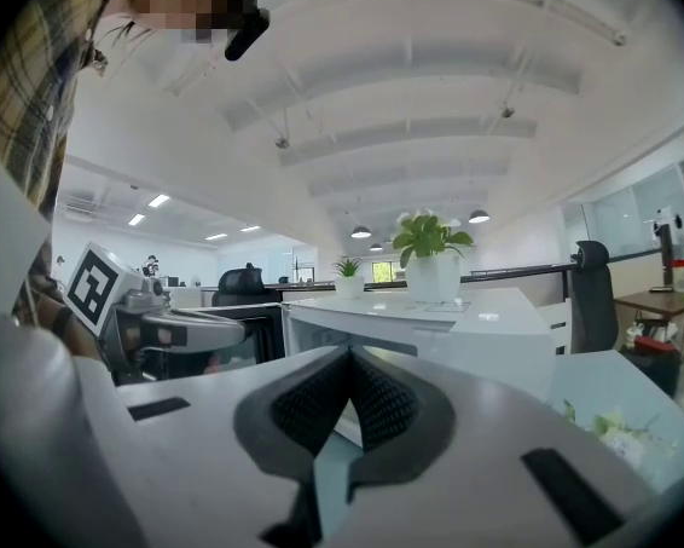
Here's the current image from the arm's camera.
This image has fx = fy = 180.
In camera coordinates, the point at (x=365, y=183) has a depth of 4.360 m.
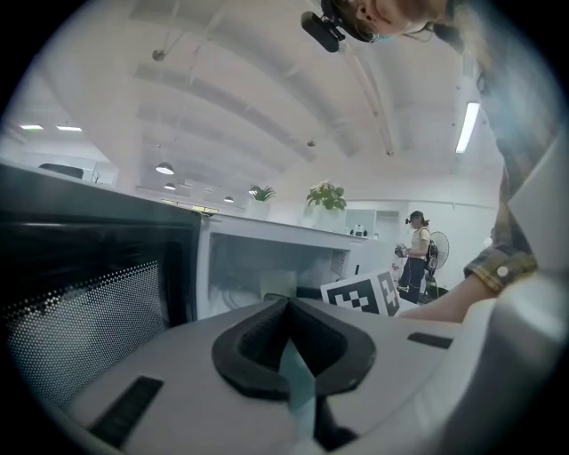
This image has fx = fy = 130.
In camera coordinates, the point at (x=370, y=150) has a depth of 3.030 m.
